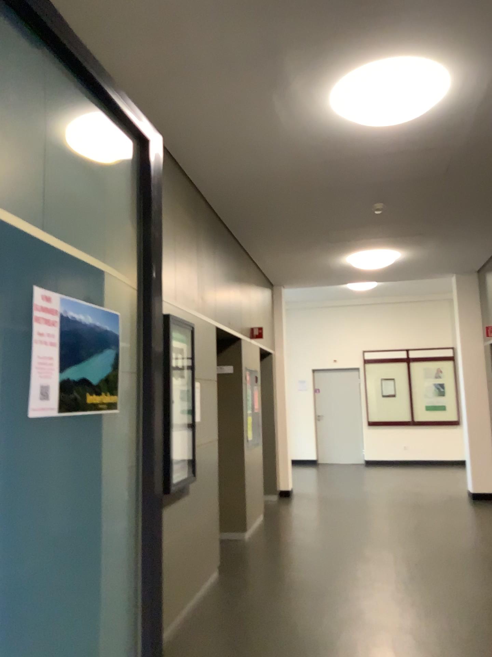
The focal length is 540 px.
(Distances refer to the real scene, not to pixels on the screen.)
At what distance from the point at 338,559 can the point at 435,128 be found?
3.46m

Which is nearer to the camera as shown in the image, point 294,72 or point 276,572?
point 294,72

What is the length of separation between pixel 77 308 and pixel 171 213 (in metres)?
2.53

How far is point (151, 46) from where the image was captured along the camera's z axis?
2596mm

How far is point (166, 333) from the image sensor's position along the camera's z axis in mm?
3287

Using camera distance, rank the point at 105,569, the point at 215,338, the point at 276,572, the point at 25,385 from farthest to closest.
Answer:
the point at 215,338, the point at 276,572, the point at 105,569, the point at 25,385

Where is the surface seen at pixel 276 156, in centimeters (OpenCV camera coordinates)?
(21, -118, 376)

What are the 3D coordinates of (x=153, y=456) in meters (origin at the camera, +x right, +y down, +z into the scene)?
(-0.30, 0.42, 1.75)

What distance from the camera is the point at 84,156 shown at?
8.08 feet

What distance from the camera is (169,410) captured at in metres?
3.11

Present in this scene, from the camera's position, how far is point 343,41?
2594 mm

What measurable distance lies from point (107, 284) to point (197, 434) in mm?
2689

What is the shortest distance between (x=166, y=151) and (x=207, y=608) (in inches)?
122

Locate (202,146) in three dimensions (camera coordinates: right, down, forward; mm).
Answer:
(-297, -1199, 3611)

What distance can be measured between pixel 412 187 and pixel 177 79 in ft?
7.49

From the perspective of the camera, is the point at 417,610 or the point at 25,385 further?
the point at 417,610

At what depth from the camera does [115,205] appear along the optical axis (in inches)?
69.3

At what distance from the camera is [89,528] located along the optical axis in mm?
1430

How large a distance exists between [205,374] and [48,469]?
3174mm

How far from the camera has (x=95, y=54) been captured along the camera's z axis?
2.58 m

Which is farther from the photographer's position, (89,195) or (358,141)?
(358,141)

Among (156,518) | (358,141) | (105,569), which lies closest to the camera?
(105,569)

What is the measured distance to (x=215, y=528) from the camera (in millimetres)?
4574
